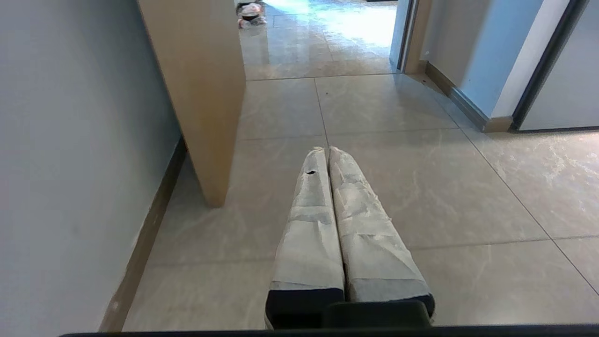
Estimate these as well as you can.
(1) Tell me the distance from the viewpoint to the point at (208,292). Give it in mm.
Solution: 801 mm
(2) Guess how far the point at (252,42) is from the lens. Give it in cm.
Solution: 230 cm
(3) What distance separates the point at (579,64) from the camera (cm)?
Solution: 111 cm
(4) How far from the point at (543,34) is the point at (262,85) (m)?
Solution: 1.27 m
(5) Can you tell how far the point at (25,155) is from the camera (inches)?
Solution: 20 in
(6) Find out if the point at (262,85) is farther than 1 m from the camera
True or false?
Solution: true
